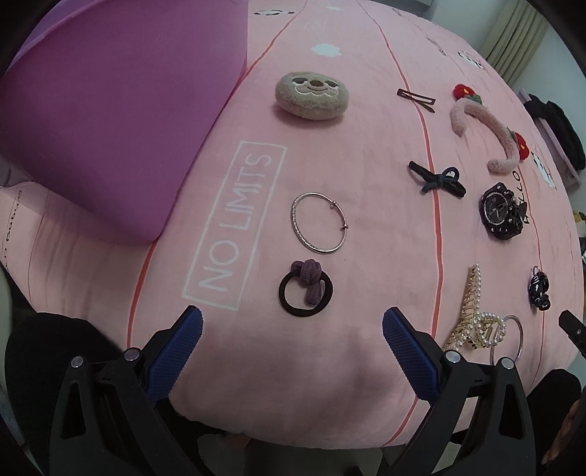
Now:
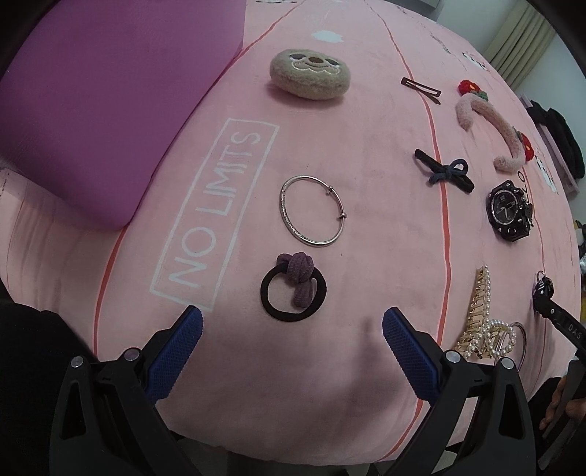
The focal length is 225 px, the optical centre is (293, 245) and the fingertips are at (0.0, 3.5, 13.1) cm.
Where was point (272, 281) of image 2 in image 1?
[288, 283]
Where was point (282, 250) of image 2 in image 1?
[296, 258]
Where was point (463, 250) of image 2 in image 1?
[455, 251]
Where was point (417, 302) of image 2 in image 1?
[414, 301]
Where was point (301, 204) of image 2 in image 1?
[309, 217]
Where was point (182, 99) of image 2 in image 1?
[198, 124]
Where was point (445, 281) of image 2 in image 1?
[437, 280]
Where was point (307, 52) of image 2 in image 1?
[308, 74]
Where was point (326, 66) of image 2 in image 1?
[326, 89]
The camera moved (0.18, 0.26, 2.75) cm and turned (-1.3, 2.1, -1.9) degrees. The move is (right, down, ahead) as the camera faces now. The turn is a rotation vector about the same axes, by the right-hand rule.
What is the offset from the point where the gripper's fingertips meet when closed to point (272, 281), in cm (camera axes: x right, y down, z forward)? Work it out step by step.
In image 1: (288, 283)
Lens distortion: small
Without the rotation = (288, 283) rotated by (1.3, -2.1, 1.9) degrees = (279, 278)
Parallax in x = 279 - 272 = 7 px, too small to triangulate
Depth ≈ 13.4 cm
Right of the camera = (x - centre x) × depth / focal length = (272 - 293) × 13.4 / 225 = -1.3 cm
Down from the camera = (y - centre y) × depth / focal length = (281 - 245) × 13.4 / 225 = 2.1 cm
Offset = (right, down, depth) - fingertips = (-1.3, 2.1, 13.4) - (0.0, 3.5, 13.1) = (-1.3, -1.4, 0.3) cm
Between the fingers? maybe
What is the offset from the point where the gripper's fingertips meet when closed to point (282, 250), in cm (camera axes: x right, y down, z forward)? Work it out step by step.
In image 1: (296, 258)
Lens distortion: small
Without the rotation = (296, 258) rotated by (1.3, -2.1, 1.9) degrees = (287, 253)
Parallax in x = 287 - 282 = 5 px, too small to triangulate
Depth ≈ 14.0 cm
Right of the camera = (x - centre x) × depth / focal length = (282 - 293) × 14.0 / 225 = -0.7 cm
Down from the camera = (y - centre y) × depth / focal length = (250 - 245) × 14.0 / 225 = 0.3 cm
Offset = (right, down, depth) - fingertips = (-0.7, 0.3, 14.0) - (0.0, 3.5, 13.1) = (-0.7, -3.2, 0.9) cm
Between the fingers? no
